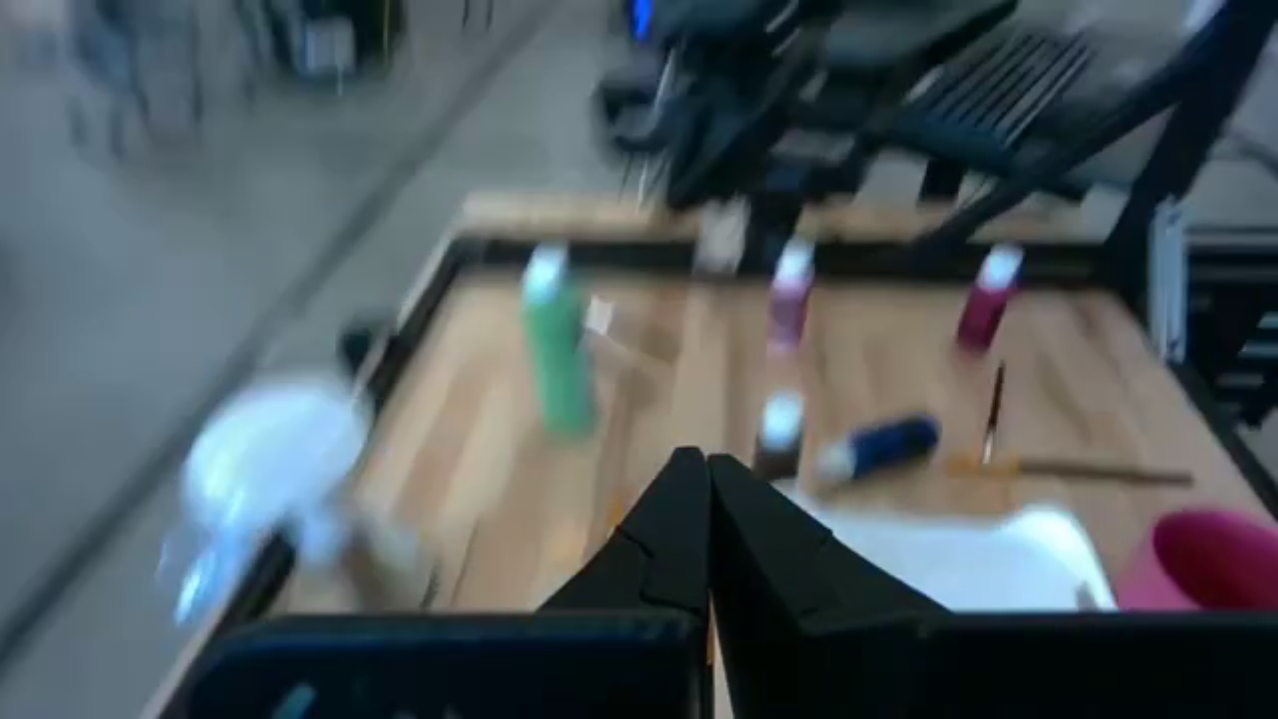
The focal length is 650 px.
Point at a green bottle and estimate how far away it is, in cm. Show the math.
Location: (556, 360)
Opposite edges: (528, 344), (584, 339)
Size in the image = √((584 − 528)² + (344 − 339)²) = 56 px
Real size ≈ 4.3 cm
Distance = focal length × real size / size in the image = 650 × 4.3 / 56 = 49.9 cm
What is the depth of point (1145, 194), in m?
0.606
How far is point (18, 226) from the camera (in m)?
2.633
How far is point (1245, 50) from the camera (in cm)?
51.0
